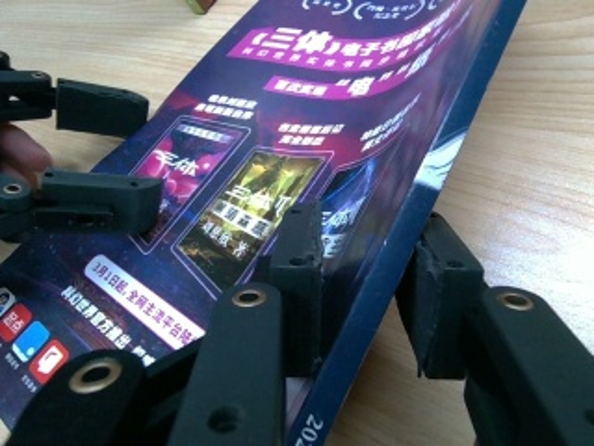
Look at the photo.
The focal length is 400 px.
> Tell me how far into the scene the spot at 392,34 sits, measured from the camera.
It's 18.3 cm away.
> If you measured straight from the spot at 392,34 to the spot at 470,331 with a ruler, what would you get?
Just about 15.6 cm.
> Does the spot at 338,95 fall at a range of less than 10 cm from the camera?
nope
